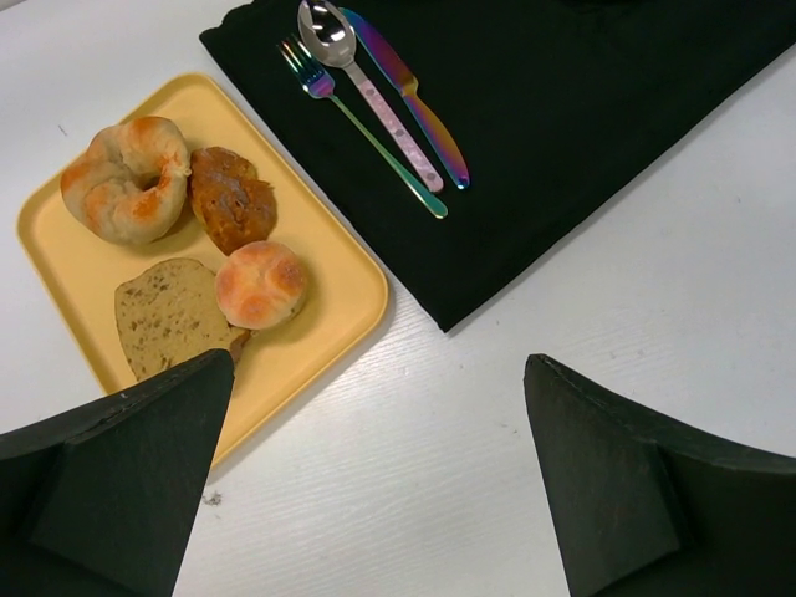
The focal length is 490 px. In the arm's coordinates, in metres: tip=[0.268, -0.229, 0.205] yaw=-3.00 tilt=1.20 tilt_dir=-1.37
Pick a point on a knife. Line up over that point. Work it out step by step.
Knife: pixel (386, 56)
Going straight down, the gripper lands at: (427, 417)
Gap right in the picture ~ -0.027 m
Gap up in the picture ~ 0.290 m
Picture right, in the arm's axes = (cos(yaw), sin(yaw)) = (cos(-3.00), sin(-3.00)) = (-0.990, -0.141)
Picture up, in the arm's axes = (-sin(yaw), cos(yaw)) = (0.141, -0.990)
Move = gap right * picture right + gap up * picture up = -0.027 * (-0.990, -0.141) + 0.290 * (0.141, -0.990) = (0.068, -0.283) m
New position = tip + move = (0.268, -0.229) + (0.068, -0.283) = (0.336, -0.512) m
Length of the move = sqrt(0.068**2 + (-0.283)**2) = 0.291 m
Lined up to begin with (within 0.02 m)? 0.291 >= 0.02, so no
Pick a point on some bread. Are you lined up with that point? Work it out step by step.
Bread: pixel (169, 320)
Going straight down, the gripper lands at: (427, 417)
Gap right in the picture ~ -0.186 m
Gap up in the picture ~ 0.069 m
Picture right, in the arm's axes = (cos(yaw), sin(yaw)) = (cos(-3.00), sin(-3.00)) = (-0.990, -0.141)
Picture up, in the arm's axes = (-sin(yaw), cos(yaw)) = (0.141, -0.990)
Move = gap right * picture right + gap up * picture up = -0.186 * (-0.990, -0.141) + 0.069 * (0.141, -0.990) = (0.194, -0.042) m
New position = tip + move = (0.268, -0.229) + (0.194, -0.042) = (0.462, -0.271) m
Length of the move = sqrt(0.194**2 + (-0.042)**2) = 0.198 m
Lined up (within 0.02 m)? 0.198 >= 0.02, so no
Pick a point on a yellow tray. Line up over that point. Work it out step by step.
Yellow tray: pixel (81, 268)
Going straight down, the gripper lands at: (427, 417)
Gap right in the picture ~ -0.291 m
Gap up in the picture ~ 0.125 m
Picture right, in the arm's axes = (cos(yaw), sin(yaw)) = (cos(-3.00), sin(-3.00)) = (-0.990, -0.141)
Picture up, in the arm's axes = (-sin(yaw), cos(yaw)) = (0.141, -0.990)
Move = gap right * picture right + gap up * picture up = -0.291 * (-0.990, -0.141) + 0.125 * (0.141, -0.990) = (0.306, -0.083) m
New position = tip + move = (0.268, -0.229) + (0.306, -0.083) = (0.574, -0.312) m
Length of the move = sqrt(0.306**2 + (-0.083)**2) = 0.317 m
Lined up to begin with (within 0.02 m)? 0.317 >= 0.02, so no
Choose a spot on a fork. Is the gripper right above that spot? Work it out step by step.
Fork: pixel (316, 81)
Going straight down, the gripper lands at: (427, 417)
Gap right in the picture ~ -0.086 m
Gap up in the picture ~ 0.273 m
Picture right, in the arm's axes = (cos(yaw), sin(yaw)) = (cos(-3.00), sin(-3.00)) = (-0.990, -0.141)
Picture up, in the arm's axes = (-sin(yaw), cos(yaw)) = (0.141, -0.990)
Move = gap right * picture right + gap up * picture up = -0.086 * (-0.990, -0.141) + 0.273 * (0.141, -0.990) = (0.124, -0.258) m
New position = tip + move = (0.268, -0.229) + (0.124, -0.258) = (0.392, -0.487) m
Length of the move = sqrt(0.124**2 + (-0.258)**2) = 0.286 m
Lined up (within 0.02 m)? 0.286 >= 0.02, so no
